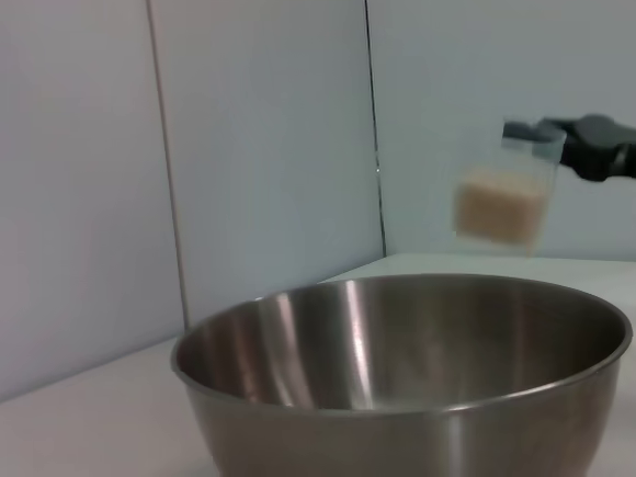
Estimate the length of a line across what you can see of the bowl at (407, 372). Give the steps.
Real size ≈ 18.5 cm
Edges: (178, 375), (617, 375)
Size in the image = 617 − 178 = 439 px
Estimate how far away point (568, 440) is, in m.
0.263
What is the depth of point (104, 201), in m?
0.597
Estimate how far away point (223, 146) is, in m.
0.713
